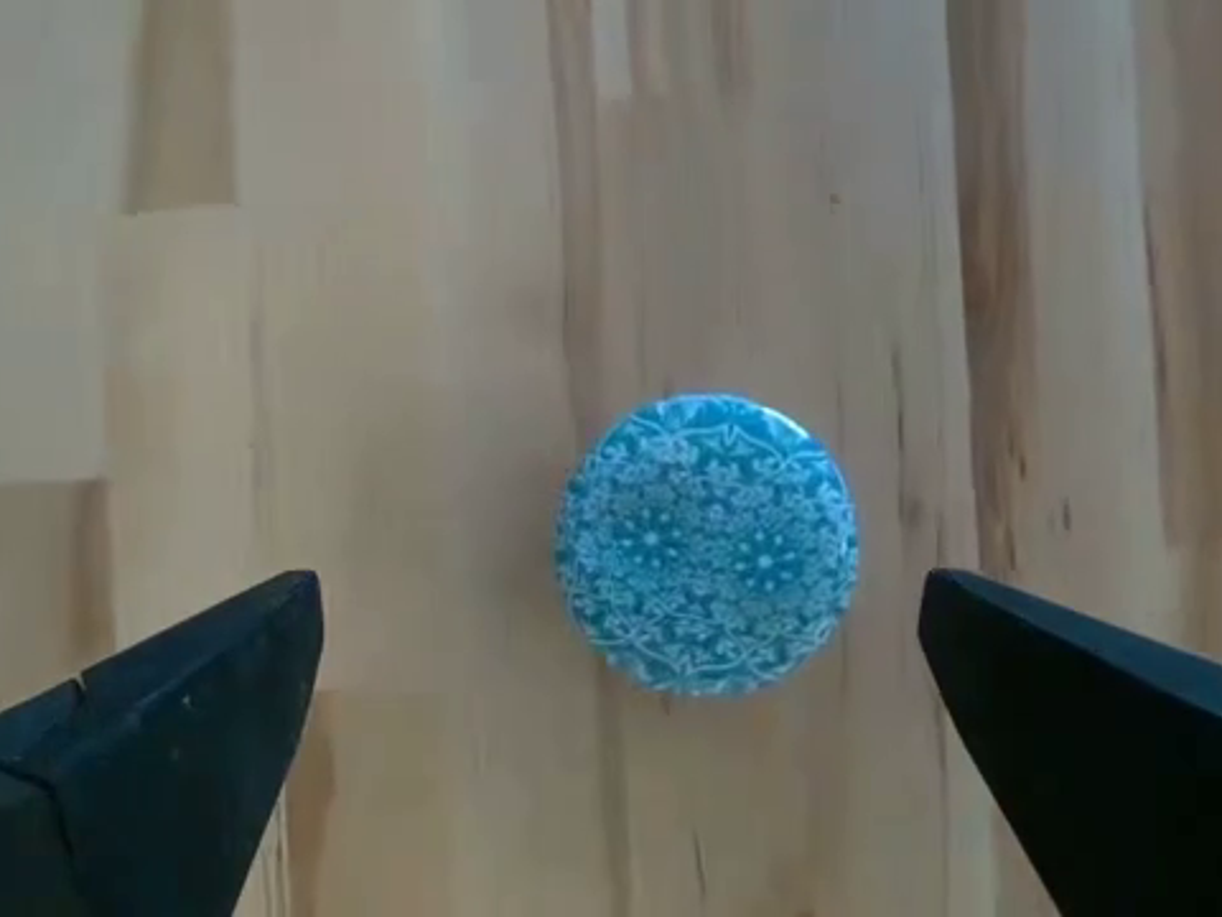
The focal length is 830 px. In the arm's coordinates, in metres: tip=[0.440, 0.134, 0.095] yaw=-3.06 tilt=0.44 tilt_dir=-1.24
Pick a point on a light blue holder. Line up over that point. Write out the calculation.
Light blue holder: pixel (706, 523)
Spot straight below the gripper: (645, 574)
Gap right in the image ≈ 0.012 m
Gap up in the image ≈ 0.010 m
Image right, in the arm's axes = (cos(yaw), sin(yaw)) = (cos(-3.06), sin(-3.06)) = (-0.997, -0.082)
Image up, in the arm's axes = (-sin(yaw), cos(yaw)) = (0.082, -0.997)
Move = gap right × image right + gap up × image up = 0.012 × (-0.997, -0.082) + 0.010 × (0.082, -0.997) = (-0.011, -0.011) m
Target = tip + move = (0.440, 0.134) + (-0.011, -0.011) = (0.429, 0.123) m
Length of the move = √((-0.011)² + (-0.011)²) = 0.016 m
Lined up already (within 0.02 m)? 0.016 < 0.02, so yes
